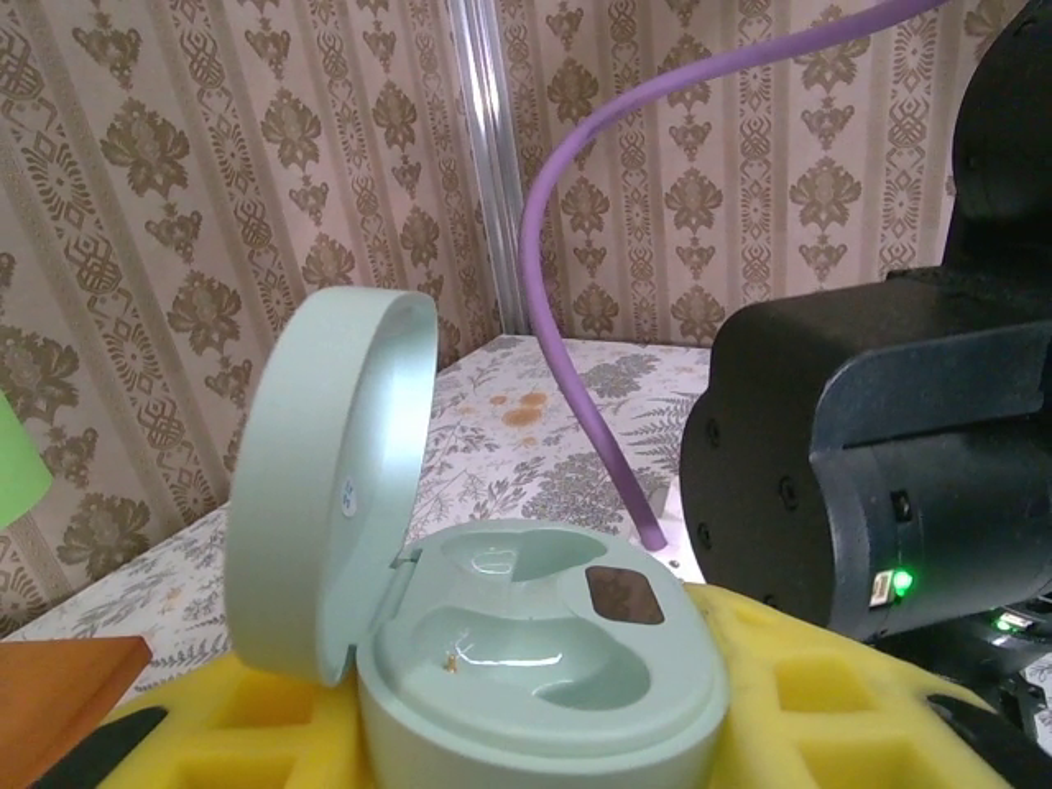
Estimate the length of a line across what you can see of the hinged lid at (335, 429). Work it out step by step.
Physical size ≈ 3.9 cm
Endpoints: (287, 673), (364, 288)
Apparent size = √((364 − 287)² + (673 − 288)²) = 393 px
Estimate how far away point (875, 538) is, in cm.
10.9
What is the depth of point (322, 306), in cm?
6.6
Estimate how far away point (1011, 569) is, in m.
0.118
